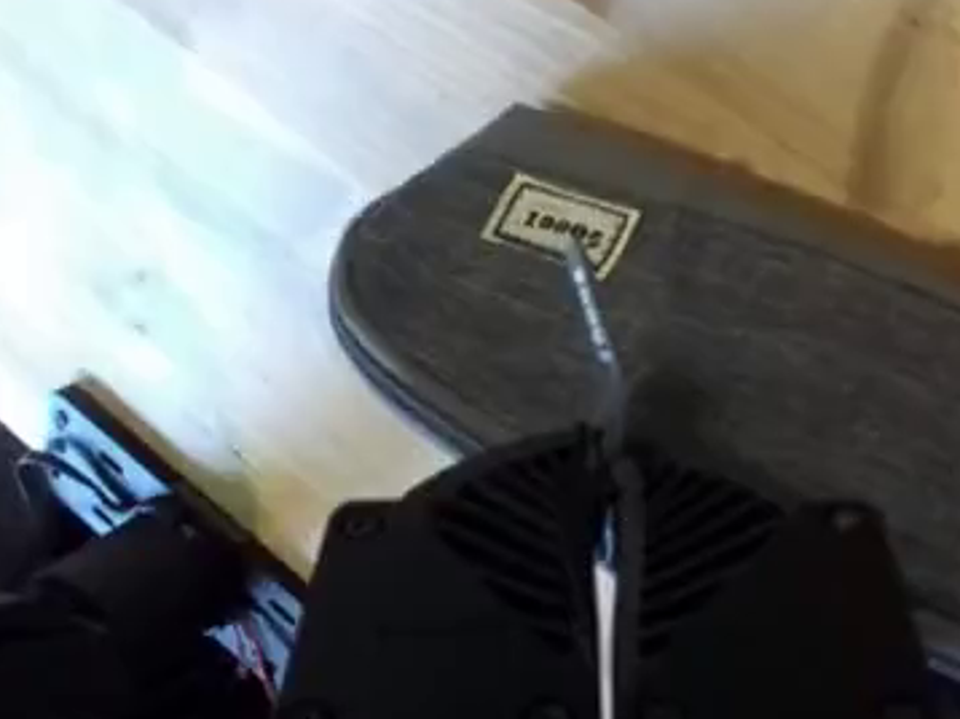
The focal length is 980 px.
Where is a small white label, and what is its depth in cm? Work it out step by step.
Position in the image: (545, 215)
Edges: (501, 203), (625, 246)
Size in the image = √((625 - 501)² + (246 - 203)²) = 131 px
Physical size ≈ 3.5 cm
Depth = focal length × physical size / size in the image = 980 × 3.5 / 131 = 26.2 cm
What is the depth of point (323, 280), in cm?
35.9
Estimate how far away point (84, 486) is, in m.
0.479
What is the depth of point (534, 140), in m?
0.268
